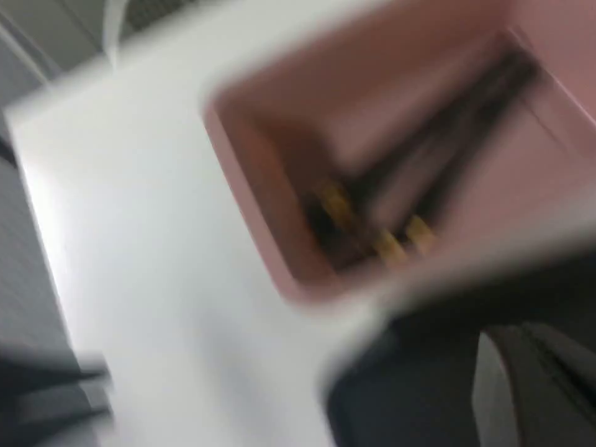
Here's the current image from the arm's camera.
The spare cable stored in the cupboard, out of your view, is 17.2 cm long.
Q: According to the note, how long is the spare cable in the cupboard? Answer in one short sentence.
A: The spare cable is 17.2 cm long.
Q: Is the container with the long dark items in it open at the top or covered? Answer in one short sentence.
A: It is open at the top.
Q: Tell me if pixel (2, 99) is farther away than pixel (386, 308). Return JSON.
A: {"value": true}
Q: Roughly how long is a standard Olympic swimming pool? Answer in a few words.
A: 50 metres
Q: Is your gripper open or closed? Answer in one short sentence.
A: The gripper looks open, with a wide gap between the dark parts at the photo's lower corners.
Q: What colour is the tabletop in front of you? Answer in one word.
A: White
